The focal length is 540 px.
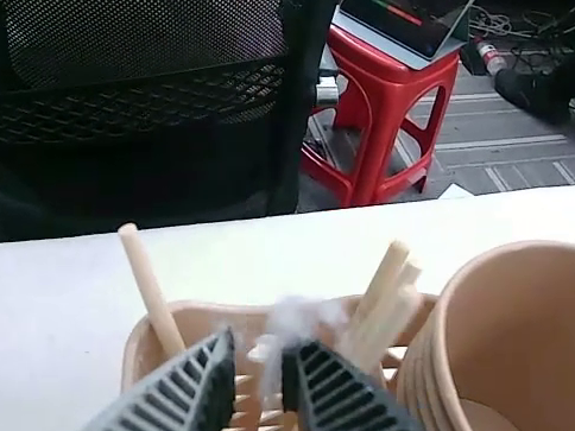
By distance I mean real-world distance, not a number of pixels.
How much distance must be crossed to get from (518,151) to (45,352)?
1475mm

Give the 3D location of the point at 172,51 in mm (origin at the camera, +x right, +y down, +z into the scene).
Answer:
(-106, -152, 501)

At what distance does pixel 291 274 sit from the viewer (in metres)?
0.396

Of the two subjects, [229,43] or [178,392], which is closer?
[178,392]

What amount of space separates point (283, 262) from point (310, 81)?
24.2 cm

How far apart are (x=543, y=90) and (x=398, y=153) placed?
0.556m

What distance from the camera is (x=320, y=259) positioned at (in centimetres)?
41.0

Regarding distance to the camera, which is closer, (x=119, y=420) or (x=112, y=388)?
(x=119, y=420)

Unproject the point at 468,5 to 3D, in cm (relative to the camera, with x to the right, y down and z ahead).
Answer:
(35.1, -40.9, 109.6)

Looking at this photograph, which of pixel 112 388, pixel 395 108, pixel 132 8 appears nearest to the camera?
pixel 112 388

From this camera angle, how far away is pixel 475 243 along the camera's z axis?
0.440 metres

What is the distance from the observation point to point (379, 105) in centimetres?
110.0

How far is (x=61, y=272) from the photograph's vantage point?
0.357 m

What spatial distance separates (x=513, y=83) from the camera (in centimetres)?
167.1

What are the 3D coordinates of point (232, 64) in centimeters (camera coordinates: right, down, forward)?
(-5.4, -14.6, 52.7)

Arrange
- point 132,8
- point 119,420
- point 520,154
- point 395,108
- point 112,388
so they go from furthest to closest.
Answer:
point 520,154, point 395,108, point 132,8, point 112,388, point 119,420

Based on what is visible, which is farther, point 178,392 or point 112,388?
point 112,388

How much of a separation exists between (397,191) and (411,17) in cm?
37.4

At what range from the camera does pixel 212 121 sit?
22.27 inches

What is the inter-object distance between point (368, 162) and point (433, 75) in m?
0.220

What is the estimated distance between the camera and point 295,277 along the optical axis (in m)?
0.395

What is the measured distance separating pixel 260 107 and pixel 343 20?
673 millimetres

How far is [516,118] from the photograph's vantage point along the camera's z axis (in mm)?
1627
